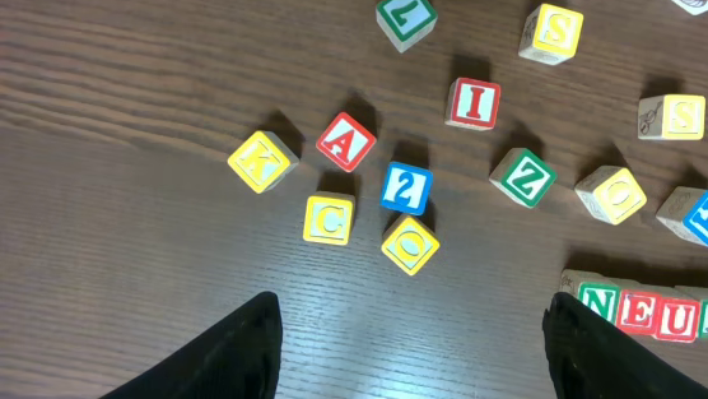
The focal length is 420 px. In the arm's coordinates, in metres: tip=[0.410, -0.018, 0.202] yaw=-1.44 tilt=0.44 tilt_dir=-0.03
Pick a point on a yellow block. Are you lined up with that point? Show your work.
Yellow block: at (411, 244)
Going straight down, the gripper lands at: (386, 209)
Error right in the image ≈ 0.017 m
Error up in the image ≈ -0.019 m
Image right, in the arm's axes = (cos(yaw), sin(yaw)) = (cos(-1.44), sin(-1.44)) = (0.130, -0.991)
Image up, in the arm's axes = (-sin(yaw), cos(yaw)) = (0.991, 0.130)
Move = error right × image right + error up × image up = 0.017 × (0.130, -0.991) + (-0.019) × (0.991, 0.130) = (-0.017, -0.019) m
Goal = tip + move = (0.410, -0.018) + (-0.017, -0.019) = (0.393, -0.037) m
Distance to move = √((-0.017)² + (-0.019)²) = 0.025 m
Lined up (within 0.02 m)? 0.025 ≥ 0.02, so no
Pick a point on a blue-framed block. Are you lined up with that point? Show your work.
Blue-framed block: at (400, 203)
Going straight down, the gripper lands at: (386, 209)
Error right in the image ≈ 0.008 m
Error up in the image ≈ 0.008 m
Image right, in the arm's axes = (cos(yaw), sin(yaw)) = (cos(-1.44), sin(-1.44)) = (0.130, -0.991)
Image up, in the arm's axes = (-sin(yaw), cos(yaw)) = (0.991, 0.130)
Move = error right × image right + error up × image up = 0.008 × (0.130, -0.991) + 0.008 × (0.991, 0.130) = (0.009, -0.007) m
Goal = tip + move = (0.410, -0.018) + (0.009, -0.007) = (0.419, -0.025) m
Distance to move = √(0.009² + (-0.007)²) = 0.011 m
Lined up (within 0.02 m)? 0.011 < 0.02, so yes
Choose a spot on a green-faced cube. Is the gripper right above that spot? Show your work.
Green-faced cube: at (522, 176)
Going straight down, the gripper lands at: (386, 209)
Error right in the image ≈ 0.090 m
Error up in the image ≈ 0.026 m
Image right, in the arm's axes = (cos(yaw), sin(yaw)) = (cos(-1.44), sin(-1.44)) = (0.130, -0.991)
Image up, in the arm's axes = (-sin(yaw), cos(yaw)) = (0.991, 0.130)
Move = error right × image right + error up × image up = 0.090 × (0.130, -0.991) + 0.026 × (0.991, 0.130) = (0.037, -0.086) m
Goal = tip + move = (0.410, -0.018) + (0.037, -0.086) = (0.447, -0.104) m
Distance to move = √(0.037² + (-0.086)²) = 0.094 m
Lined up (within 0.02 m)? 0.094 ≥ 0.02, so no
